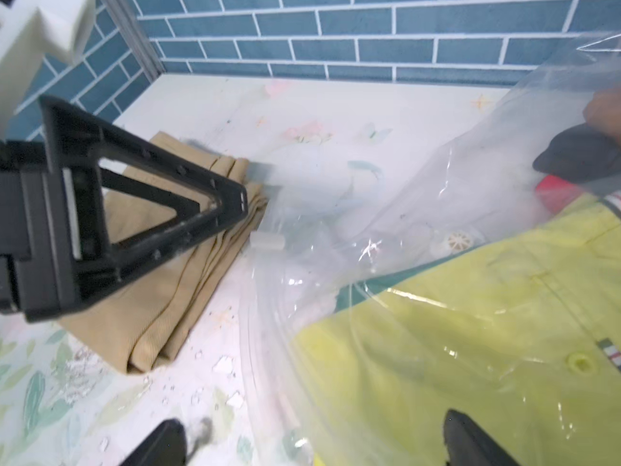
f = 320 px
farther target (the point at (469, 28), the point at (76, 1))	the point at (469, 28)
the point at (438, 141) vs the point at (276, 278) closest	the point at (276, 278)
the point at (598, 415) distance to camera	18.9 cm
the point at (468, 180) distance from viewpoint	38.3 cm
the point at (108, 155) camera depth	13.8 cm
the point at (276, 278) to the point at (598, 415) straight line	27.5 cm
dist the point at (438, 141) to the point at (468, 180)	7.6 cm
